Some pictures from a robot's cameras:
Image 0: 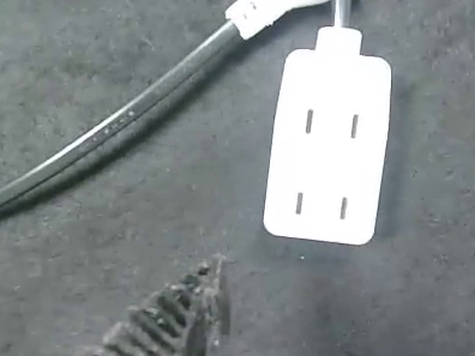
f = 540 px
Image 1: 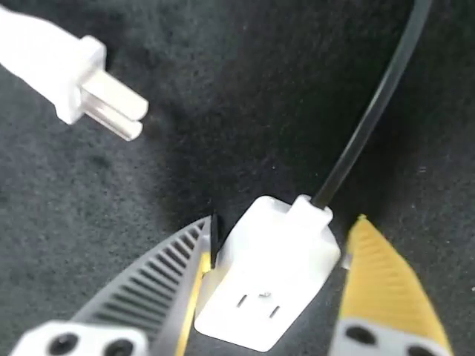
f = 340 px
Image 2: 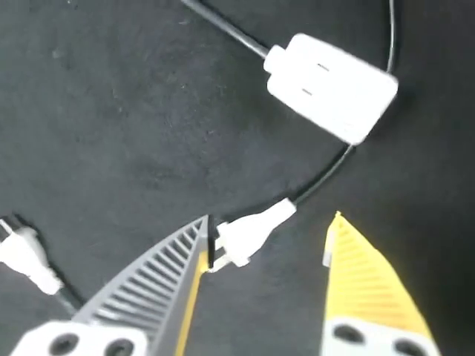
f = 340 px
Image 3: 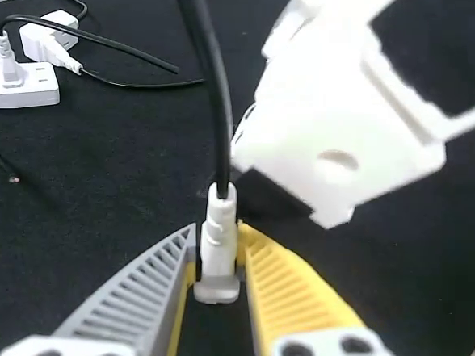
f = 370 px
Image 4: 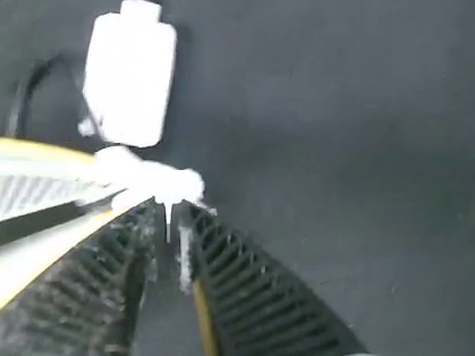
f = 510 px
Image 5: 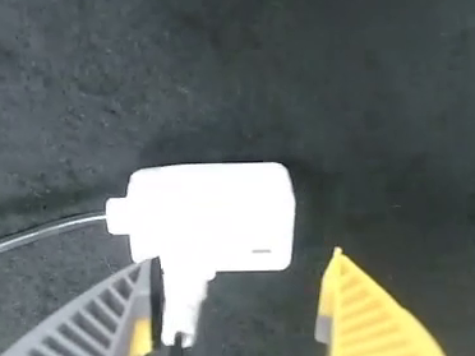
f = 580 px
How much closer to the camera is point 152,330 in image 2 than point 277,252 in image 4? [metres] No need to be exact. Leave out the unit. 0.17
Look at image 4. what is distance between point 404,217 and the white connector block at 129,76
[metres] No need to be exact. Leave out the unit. 0.14
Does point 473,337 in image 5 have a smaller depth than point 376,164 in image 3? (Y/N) N.
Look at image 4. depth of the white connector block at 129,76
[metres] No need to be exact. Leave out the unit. 0.20
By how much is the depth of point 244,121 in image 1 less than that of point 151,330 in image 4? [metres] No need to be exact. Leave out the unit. 0.14
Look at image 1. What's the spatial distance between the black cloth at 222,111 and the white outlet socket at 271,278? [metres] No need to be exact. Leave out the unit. 0.06
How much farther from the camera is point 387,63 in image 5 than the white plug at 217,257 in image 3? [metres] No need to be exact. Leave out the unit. 0.07
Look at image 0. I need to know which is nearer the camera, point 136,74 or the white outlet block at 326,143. white outlet block at 326,143
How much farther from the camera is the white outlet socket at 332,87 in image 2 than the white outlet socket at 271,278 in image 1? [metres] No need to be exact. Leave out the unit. 0.04
